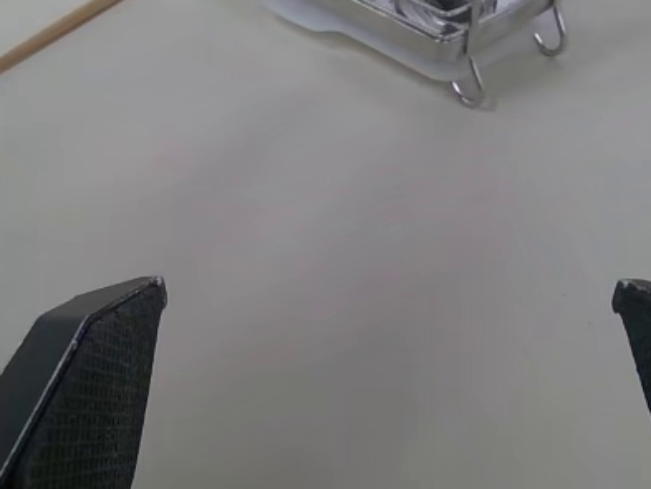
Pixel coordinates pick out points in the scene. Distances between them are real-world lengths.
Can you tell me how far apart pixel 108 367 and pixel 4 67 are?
30.3 cm

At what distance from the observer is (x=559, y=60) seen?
11.60 inches

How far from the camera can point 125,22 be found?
0.350 meters

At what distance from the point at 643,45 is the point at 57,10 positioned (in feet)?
1.005

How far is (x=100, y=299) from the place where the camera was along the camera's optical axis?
0.084 m

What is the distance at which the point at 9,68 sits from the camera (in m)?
0.325

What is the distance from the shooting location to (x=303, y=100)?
0.945ft

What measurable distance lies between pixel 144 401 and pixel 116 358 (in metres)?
0.013

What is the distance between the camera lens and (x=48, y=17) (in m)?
0.360

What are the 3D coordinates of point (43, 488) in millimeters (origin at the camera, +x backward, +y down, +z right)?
(-59, 23, -27)

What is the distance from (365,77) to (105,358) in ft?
0.797

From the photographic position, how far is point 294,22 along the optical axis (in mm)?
334

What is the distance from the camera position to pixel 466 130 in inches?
10.47

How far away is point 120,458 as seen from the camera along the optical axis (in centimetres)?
7.8

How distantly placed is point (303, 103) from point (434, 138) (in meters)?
0.061

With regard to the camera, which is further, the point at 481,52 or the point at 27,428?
the point at 481,52

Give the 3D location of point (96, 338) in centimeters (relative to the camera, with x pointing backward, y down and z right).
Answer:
(-7.4, 1.1, -2.7)

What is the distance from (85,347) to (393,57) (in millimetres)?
250

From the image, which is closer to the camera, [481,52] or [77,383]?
[77,383]

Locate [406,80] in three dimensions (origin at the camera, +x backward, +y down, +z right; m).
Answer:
(-0.293, -0.073, 0.036)

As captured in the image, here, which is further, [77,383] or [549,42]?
[549,42]
